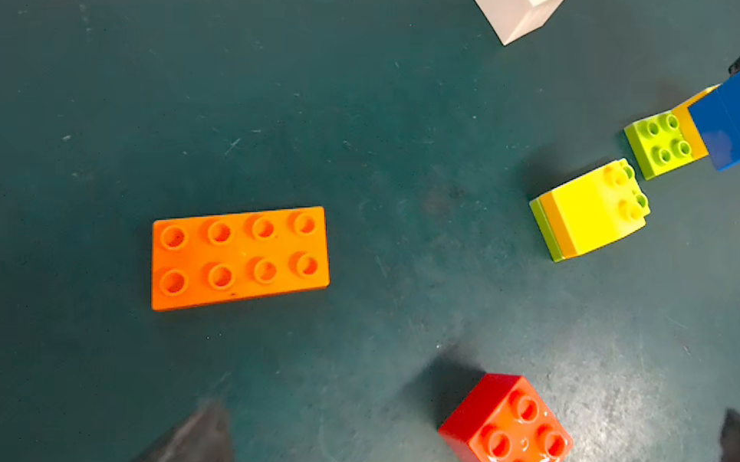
* **camera range to the spot at pixel <703, 364>:** 9.8in
* **depth to the spot at pixel <31, 73>:** 9.1in
* **the spot at pixel <679, 43> depth:** 11.5in
* **camera-to-spot at pixel <31, 338> distance:** 8.4in
* **measured depth of the spot at pixel <449, 143>:** 9.9in
